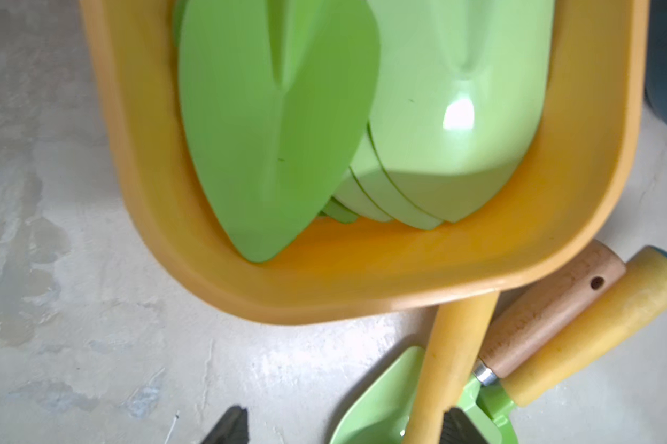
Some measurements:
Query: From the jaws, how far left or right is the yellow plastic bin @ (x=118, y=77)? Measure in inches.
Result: Left 2.4 in
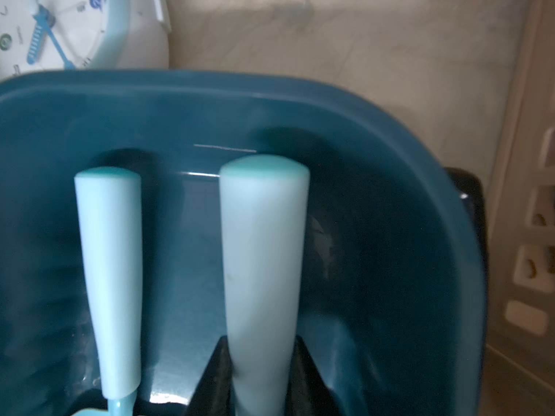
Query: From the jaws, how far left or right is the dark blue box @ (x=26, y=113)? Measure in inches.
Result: Left 2.9 in
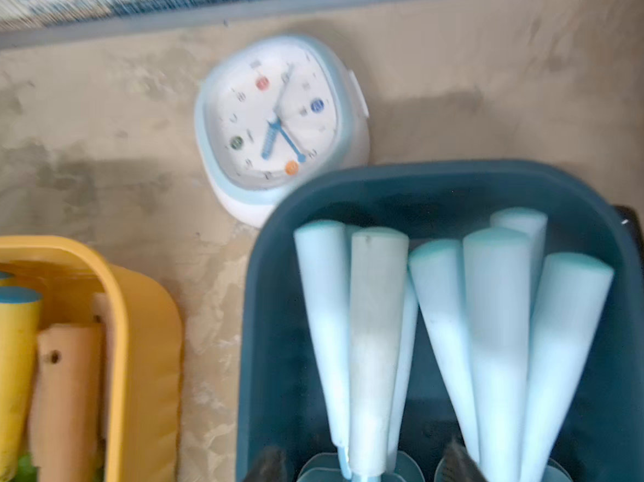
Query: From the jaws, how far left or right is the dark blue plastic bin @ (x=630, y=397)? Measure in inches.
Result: Right 4.1 in
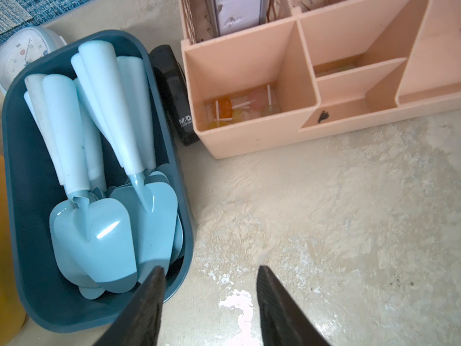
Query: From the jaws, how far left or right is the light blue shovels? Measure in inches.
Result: Left 4.1 in
